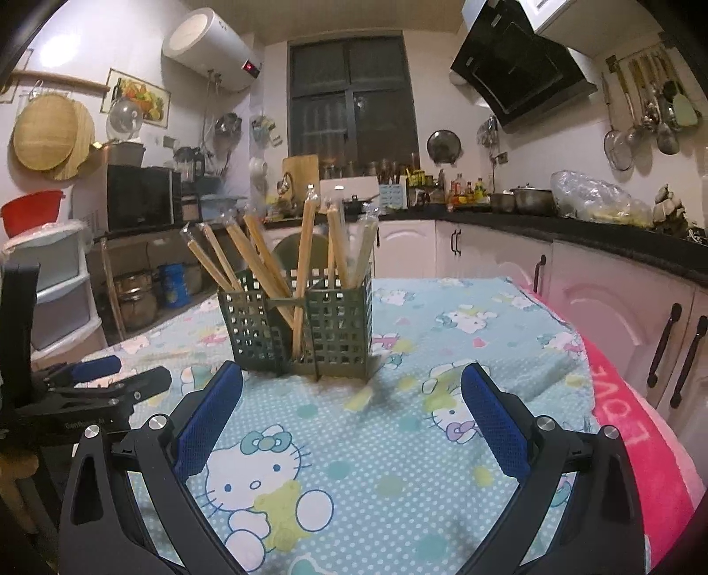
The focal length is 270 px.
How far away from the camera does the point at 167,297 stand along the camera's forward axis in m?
1.014

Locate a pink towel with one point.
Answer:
(629, 407)

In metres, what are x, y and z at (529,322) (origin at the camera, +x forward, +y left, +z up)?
(0.388, -0.300, -0.054)

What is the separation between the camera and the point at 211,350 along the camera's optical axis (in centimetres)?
36.8

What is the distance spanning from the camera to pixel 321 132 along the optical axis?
221.5 cm

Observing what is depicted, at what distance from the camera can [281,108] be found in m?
2.003

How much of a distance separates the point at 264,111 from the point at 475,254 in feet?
7.252

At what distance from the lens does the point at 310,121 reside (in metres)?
2.188

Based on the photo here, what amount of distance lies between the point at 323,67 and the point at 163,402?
2894 mm

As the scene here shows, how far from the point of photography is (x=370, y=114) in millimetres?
2074

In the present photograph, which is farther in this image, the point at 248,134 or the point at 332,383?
the point at 248,134

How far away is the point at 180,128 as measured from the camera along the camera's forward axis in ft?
4.338

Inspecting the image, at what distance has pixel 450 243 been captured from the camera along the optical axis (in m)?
1.382

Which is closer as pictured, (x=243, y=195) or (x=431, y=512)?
(x=431, y=512)

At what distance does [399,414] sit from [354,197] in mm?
2108

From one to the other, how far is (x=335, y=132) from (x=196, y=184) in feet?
4.908

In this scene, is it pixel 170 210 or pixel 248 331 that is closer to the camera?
pixel 248 331

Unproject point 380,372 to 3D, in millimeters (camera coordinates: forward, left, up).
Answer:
(299, -32, -93)
